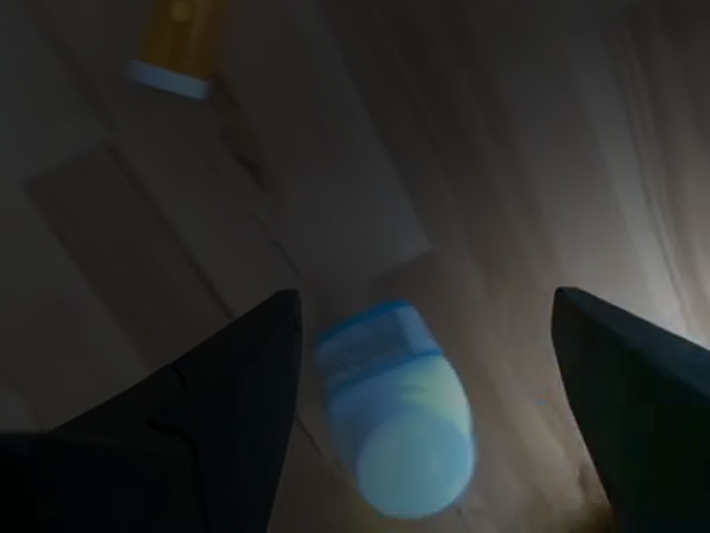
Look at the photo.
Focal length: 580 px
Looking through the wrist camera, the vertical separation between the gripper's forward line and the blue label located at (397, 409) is 6.4 cm down.
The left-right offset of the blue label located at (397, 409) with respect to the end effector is 0.5 cm to the left.
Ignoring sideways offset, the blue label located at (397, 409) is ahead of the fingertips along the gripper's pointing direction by 5.1 cm.
